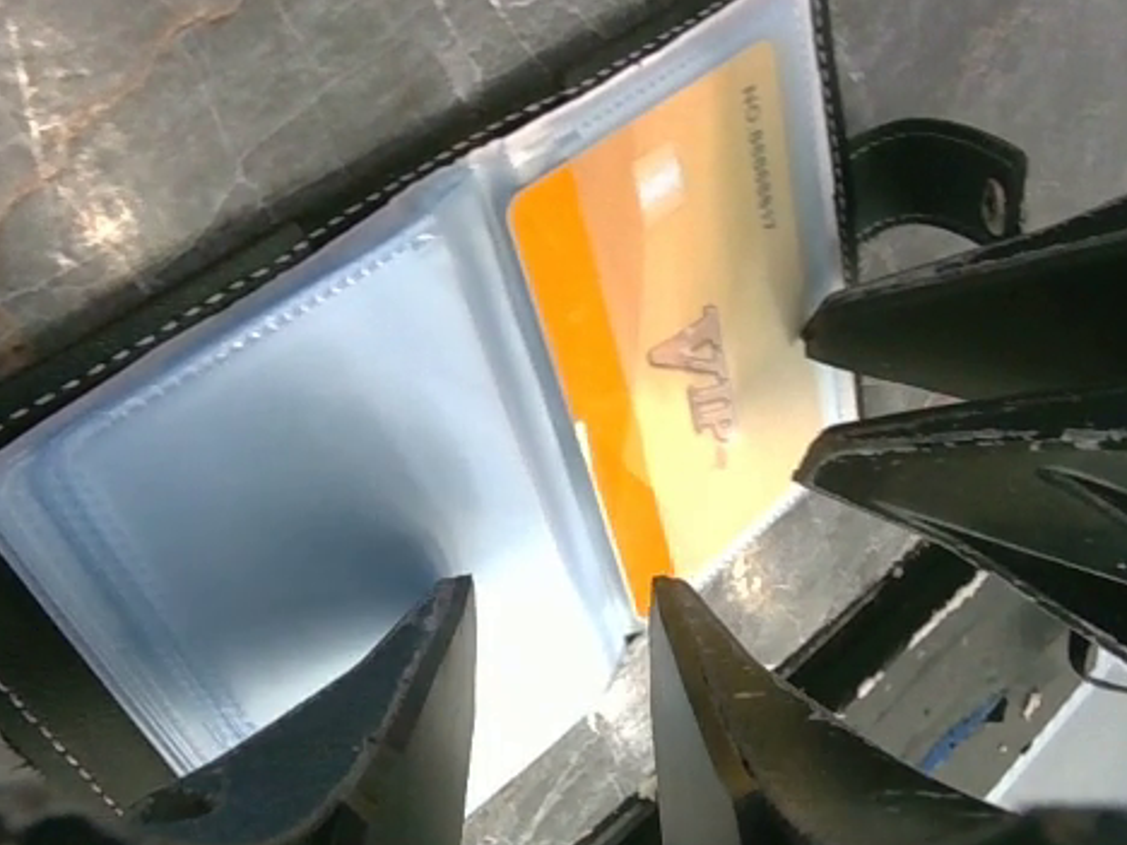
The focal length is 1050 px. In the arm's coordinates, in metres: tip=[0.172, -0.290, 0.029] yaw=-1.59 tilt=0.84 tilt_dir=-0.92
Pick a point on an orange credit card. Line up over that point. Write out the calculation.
Orange credit card: pixel (653, 229)
Where the gripper would land: (501, 570)
Gap right in the picture ~ 0.028 m
Gap up in the picture ~ 0.049 m
Picture right, in the arm's axes = (cos(yaw), sin(yaw)) = (cos(-1.59), sin(-1.59)) = (-0.019, -1.000)
Picture up, in the arm's axes = (-sin(yaw), cos(yaw)) = (1.000, -0.019)
Move = gap right * picture right + gap up * picture up = 0.028 * (-0.019, -1.000) + 0.049 * (1.000, -0.019) = (0.048, -0.029) m
Target = tip + move = (0.172, -0.290) + (0.048, -0.029) = (0.220, -0.319) m
Length of the move = sqrt(0.048**2 + (-0.029)**2) = 0.056 m
Lined up to begin with (within 0.02 m)? 0.056 >= 0.02, so no
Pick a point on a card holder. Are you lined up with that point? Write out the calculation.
Card holder: pixel (1, 530)
Where the gripper would land: (501, 570)
Gap right in the picture ~ -0.066 m
Gap up in the picture ~ 0.029 m
Picture right, in the arm's axes = (cos(yaw), sin(yaw)) = (cos(-1.59), sin(-1.59)) = (-0.019, -1.000)
Picture up, in the arm's axes = (-sin(yaw), cos(yaw)) = (1.000, -0.019)
Move = gap right * picture right + gap up * picture up = -0.066 * (-0.019, -1.000) + 0.029 * (1.000, -0.019) = (0.030, 0.065) m
Target = tip + move = (0.172, -0.290) + (0.030, 0.065) = (0.202, -0.225) m
Length of the move = sqrt(0.030**2 + 0.065**2) = 0.072 m
Lined up (within 0.02 m)? 0.072 >= 0.02, so no
